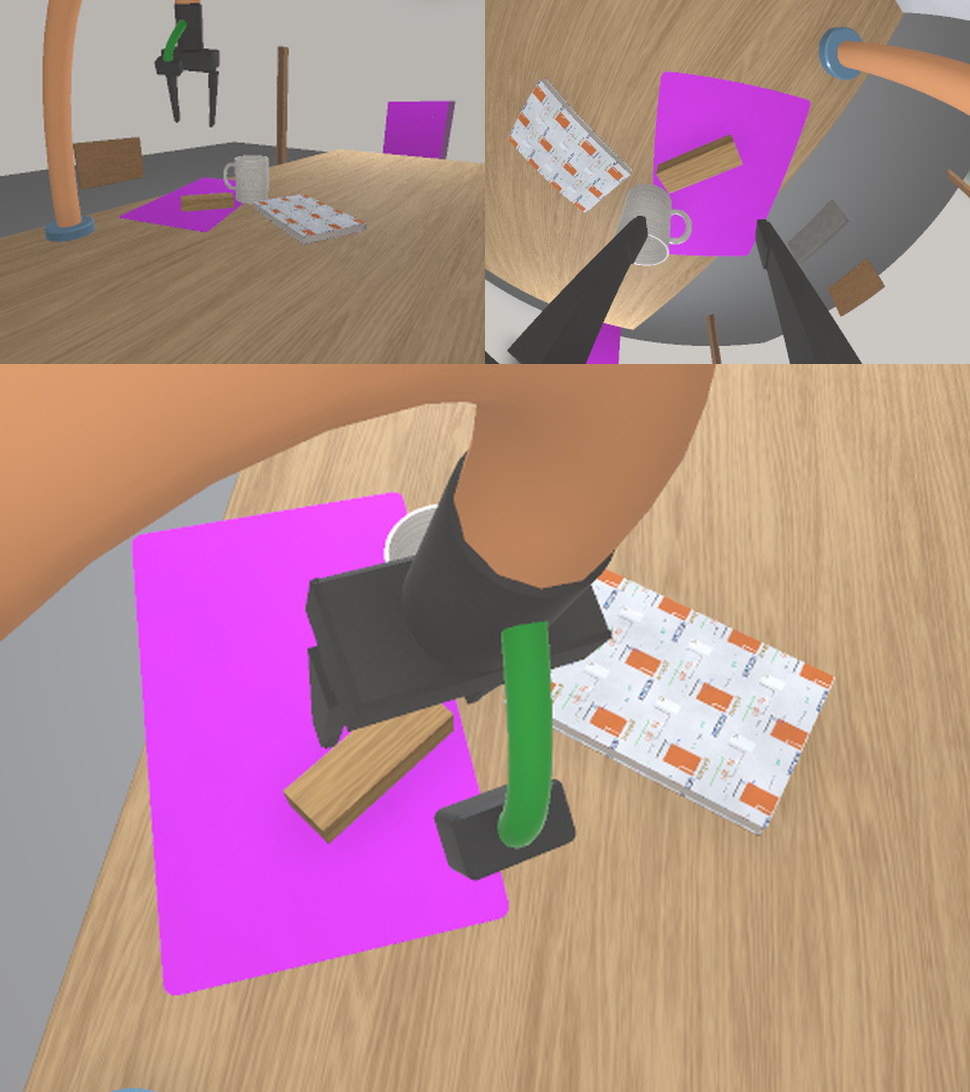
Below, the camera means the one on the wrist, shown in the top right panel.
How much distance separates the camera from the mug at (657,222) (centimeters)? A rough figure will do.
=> 30
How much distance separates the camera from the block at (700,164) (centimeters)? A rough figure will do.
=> 32
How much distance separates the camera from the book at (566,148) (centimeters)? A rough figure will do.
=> 27
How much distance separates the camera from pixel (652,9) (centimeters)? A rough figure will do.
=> 20
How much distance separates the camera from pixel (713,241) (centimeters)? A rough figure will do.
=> 48
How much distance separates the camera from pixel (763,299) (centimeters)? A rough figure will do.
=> 236
